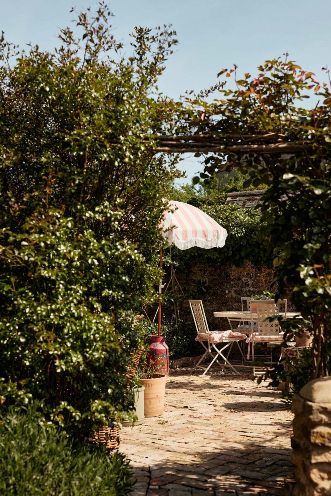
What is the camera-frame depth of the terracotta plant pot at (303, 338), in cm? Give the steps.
Edge pixels: (294, 338), (313, 338)
True size across the view ≈ 25.8 cm
Size in pixels = 313 - 294 = 19 px
Focal length ≈ 480 px
Distance from the camera = focal length · true size / size in pixels = 480 · 25.8 / 19 = 651.8 cm
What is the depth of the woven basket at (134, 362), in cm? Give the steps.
Edge pixels: (141, 346), (129, 377)
True size across the view ≈ 33.3 cm
Size in pixels = √((141 - 129)² + (377 - 346)²) = 33 px
Distance from the camera = focal length · true size / size in pixels = 480 · 33.3 / 33 = 484.4 cm
